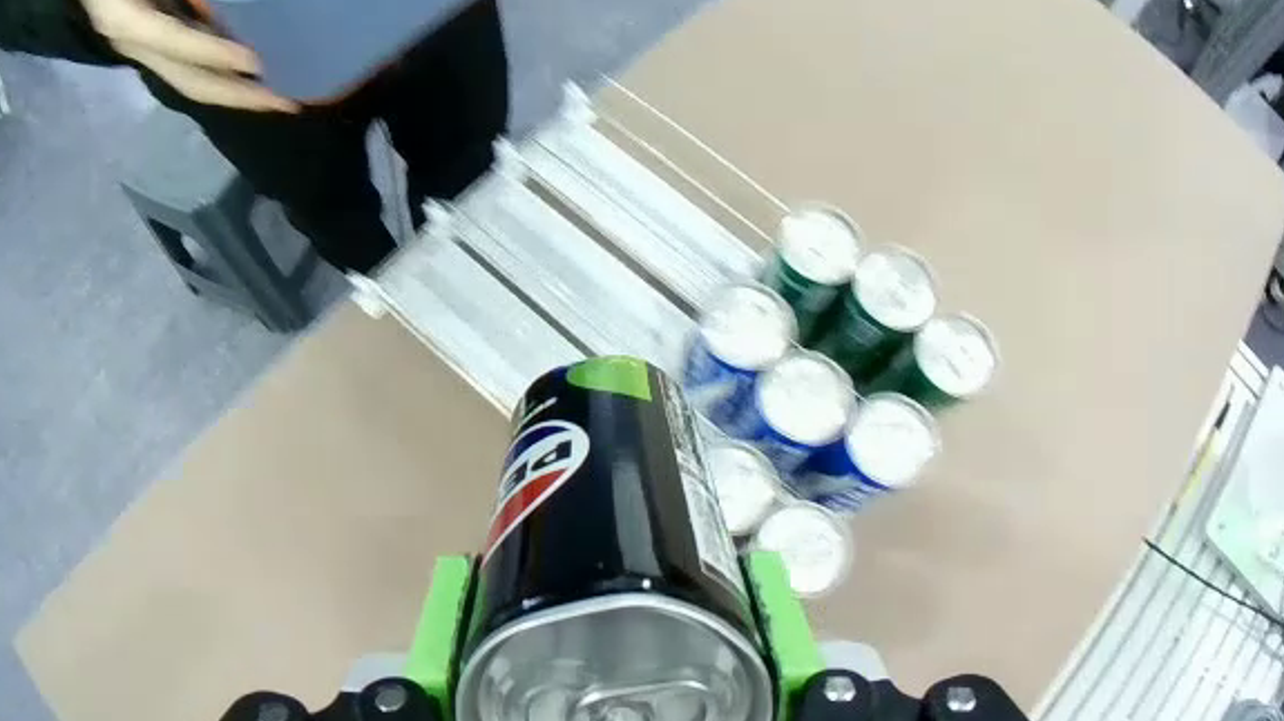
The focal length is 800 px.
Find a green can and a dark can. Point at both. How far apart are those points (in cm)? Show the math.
Green can: at (818, 242), depth ~ 46.0 cm
Dark can: at (615, 684), depth ~ 11.0 cm
Gap across the image ~ 16.3 cm
Depth gap = 46.0 - 11.0 = 35.0 cm
Total distance = sqrt(gap across the image**2 + depth gap**2) = sqrt(16.3**2 + 35.0**2) = 38.6 cm
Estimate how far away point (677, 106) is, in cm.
65.5
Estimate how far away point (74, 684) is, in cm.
48.6
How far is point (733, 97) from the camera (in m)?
0.66
